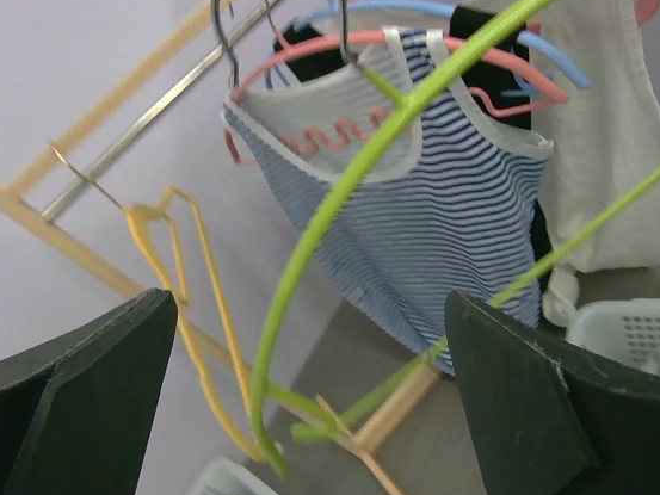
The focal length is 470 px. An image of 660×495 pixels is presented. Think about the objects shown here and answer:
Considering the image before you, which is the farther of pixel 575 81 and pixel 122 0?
pixel 122 0

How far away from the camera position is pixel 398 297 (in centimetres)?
64.9

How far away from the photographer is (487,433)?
0.115m

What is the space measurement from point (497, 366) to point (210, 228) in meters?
0.672

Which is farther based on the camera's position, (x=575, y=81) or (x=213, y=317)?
(x=213, y=317)

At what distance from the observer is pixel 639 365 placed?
0.568 metres

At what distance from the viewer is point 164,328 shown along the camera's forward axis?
0.137 metres

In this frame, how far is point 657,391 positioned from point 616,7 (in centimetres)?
43.6

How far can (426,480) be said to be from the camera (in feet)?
2.101

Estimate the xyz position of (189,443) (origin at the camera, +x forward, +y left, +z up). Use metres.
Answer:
(0.754, 0.228, -0.317)

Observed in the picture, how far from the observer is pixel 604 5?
1.302 ft

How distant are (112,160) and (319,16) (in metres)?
0.247

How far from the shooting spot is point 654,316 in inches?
20.34

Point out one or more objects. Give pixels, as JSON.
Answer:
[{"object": "hanger", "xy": [331, 210]}]

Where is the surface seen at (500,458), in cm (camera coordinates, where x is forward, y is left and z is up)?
(10.7, -3.9, -4.8)

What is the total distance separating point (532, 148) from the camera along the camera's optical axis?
42.3 centimetres
